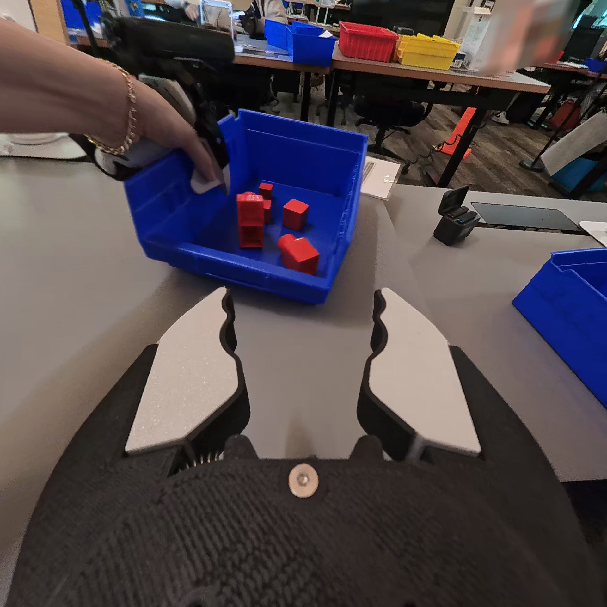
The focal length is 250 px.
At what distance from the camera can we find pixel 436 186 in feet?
7.283

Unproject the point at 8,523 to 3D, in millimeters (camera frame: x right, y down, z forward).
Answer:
(-190, 141, 164)

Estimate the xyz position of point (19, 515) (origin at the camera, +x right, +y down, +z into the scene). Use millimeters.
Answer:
(-186, 139, 167)

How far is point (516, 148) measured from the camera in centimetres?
310.1

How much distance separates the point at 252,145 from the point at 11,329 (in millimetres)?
398

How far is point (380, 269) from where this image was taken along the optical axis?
1.172ft

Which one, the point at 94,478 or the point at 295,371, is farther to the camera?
the point at 295,371

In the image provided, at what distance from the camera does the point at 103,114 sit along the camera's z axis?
7.94 inches

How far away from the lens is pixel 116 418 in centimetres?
6.5

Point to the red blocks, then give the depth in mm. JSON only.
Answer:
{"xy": [297, 253], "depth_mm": 308}

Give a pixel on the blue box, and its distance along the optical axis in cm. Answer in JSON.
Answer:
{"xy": [229, 266], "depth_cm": 26.2}

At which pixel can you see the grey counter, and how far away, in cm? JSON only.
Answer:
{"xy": [82, 262], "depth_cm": 31.1}

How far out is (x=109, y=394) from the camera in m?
0.071

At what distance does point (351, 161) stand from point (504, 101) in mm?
1790

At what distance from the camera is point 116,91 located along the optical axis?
0.653 feet

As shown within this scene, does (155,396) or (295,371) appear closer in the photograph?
(155,396)

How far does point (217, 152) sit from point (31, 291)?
25.8cm

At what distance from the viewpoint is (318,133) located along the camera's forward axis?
0.411 metres

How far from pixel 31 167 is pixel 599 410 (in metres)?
0.931

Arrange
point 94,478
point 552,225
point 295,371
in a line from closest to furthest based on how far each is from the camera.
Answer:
point 94,478, point 295,371, point 552,225
